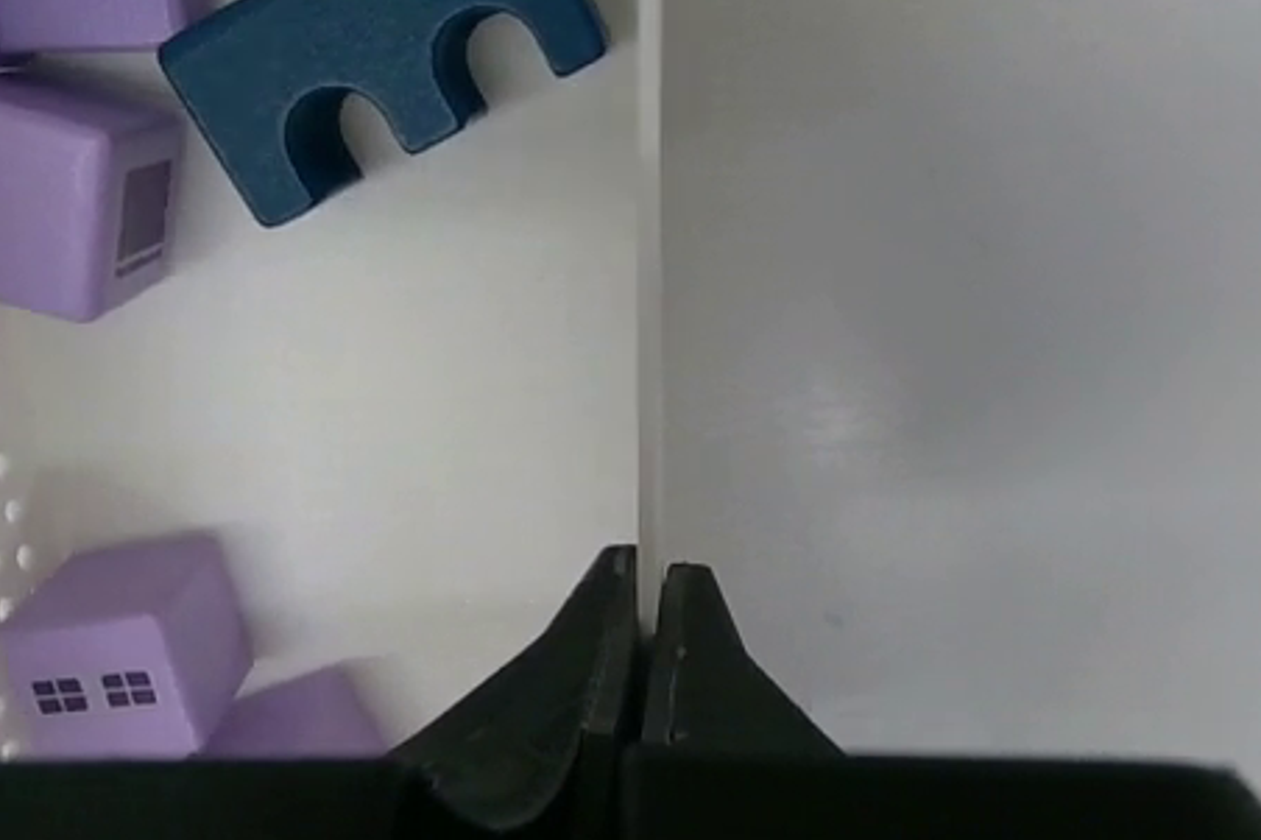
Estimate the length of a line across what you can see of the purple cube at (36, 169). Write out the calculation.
Actual size ≈ 3.5 cm
Edge pixels: (19, 304), (48, 83)
Size in pixels = √((48 - 19)² + (304 - 83)²) = 223 px
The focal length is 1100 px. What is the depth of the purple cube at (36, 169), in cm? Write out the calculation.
Depth = focal length × actual size / size in pixels = 1100 × 3.5 / 223 = 17.3 cm
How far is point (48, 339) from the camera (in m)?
0.196
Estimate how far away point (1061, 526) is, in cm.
26.4
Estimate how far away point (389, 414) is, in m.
0.220
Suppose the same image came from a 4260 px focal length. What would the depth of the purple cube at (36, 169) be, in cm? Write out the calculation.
Depth = focal length × actual size / size in pixels = 4260 × 3.5 / 223 = 66.9 cm
